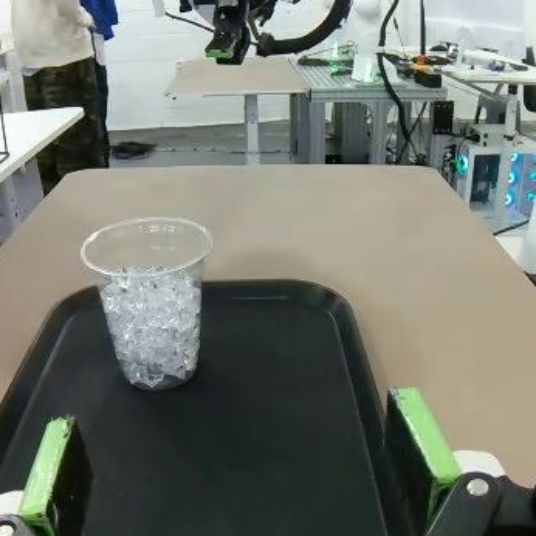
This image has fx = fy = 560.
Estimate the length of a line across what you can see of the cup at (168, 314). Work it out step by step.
True size ≈ 12.5 cm
Edges: (136, 219), (190, 376)
Size in the image = sqrt((190 - 136)^2 + (376 - 219)^2) = 166 px
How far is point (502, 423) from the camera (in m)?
0.360
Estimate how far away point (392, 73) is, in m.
2.363
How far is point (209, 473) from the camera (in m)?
0.334
